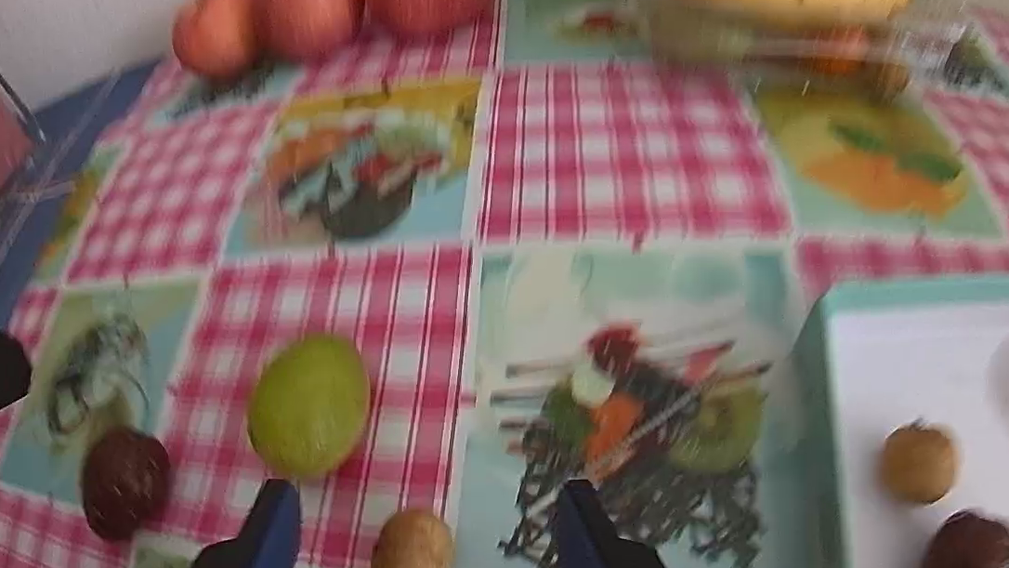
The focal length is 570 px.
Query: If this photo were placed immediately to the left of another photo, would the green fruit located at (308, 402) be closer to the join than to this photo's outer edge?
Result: no
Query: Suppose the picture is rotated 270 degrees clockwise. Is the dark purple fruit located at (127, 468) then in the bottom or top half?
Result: bottom
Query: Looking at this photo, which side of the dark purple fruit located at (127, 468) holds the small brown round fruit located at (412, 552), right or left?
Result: right
